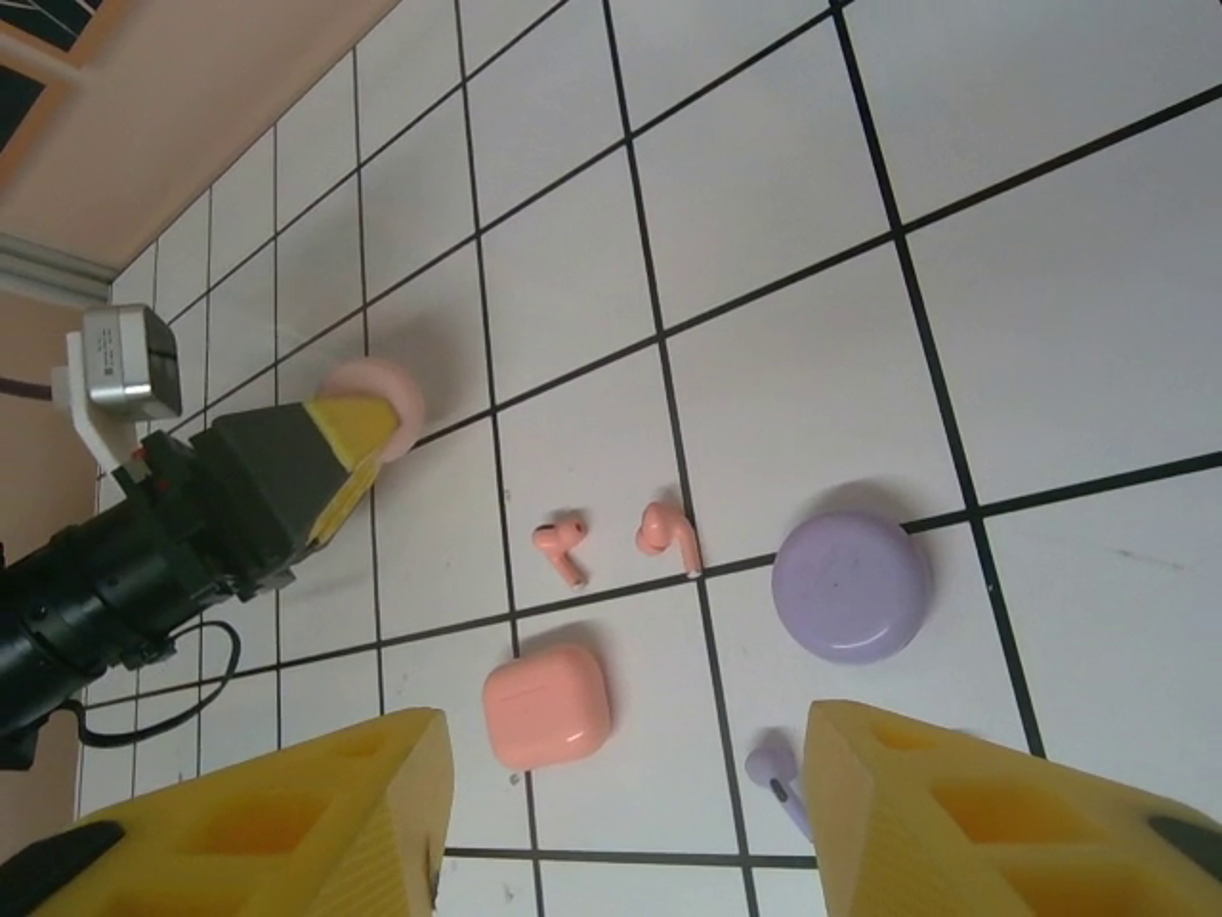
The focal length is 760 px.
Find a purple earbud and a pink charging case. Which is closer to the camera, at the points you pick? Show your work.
Purple earbud: pixel (770, 765), depth ~ 25.4 cm
Pink charging case: pixel (545, 702), depth ~ 30.0 cm
Compare the depths: 25.4 < 30.0
Answer: purple earbud
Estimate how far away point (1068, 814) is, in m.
0.06
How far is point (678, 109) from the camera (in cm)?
32.7
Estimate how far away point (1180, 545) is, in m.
0.20
